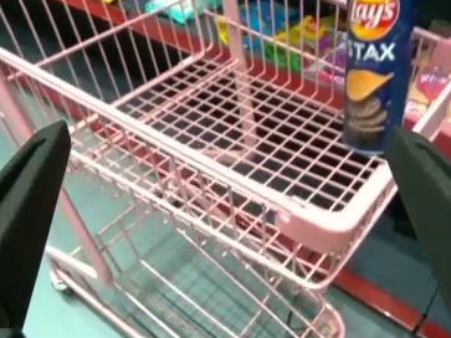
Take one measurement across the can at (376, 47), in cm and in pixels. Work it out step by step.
Physical size ≈ 6.1 cm
Edges: (346, 43), (411, 52)
Size in the image = √((411 − 346)² + (52 − 43)²) = 66 px
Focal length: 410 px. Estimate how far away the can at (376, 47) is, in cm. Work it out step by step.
Depth = focal length × physical size / size in the image = 410 × 6.1 / 66 = 37.9 cm
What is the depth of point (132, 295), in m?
0.94
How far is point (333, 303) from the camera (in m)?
0.93
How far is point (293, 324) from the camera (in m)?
0.88
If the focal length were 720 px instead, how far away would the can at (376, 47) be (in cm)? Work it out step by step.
Depth = focal length × physical size / size in the image = 720 × 6.1 / 66 = 66.5 cm
